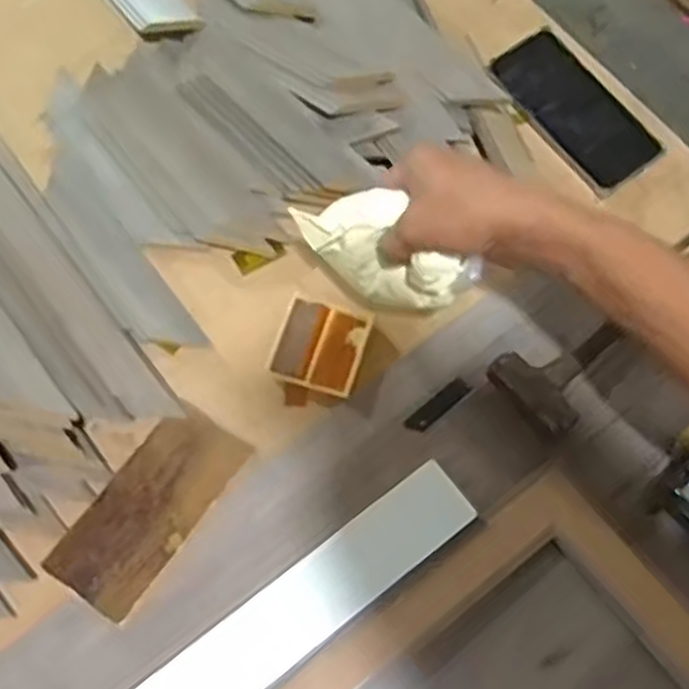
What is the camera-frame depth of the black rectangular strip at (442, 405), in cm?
60.7
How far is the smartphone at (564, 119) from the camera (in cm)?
70.2
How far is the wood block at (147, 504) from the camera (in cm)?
57.0
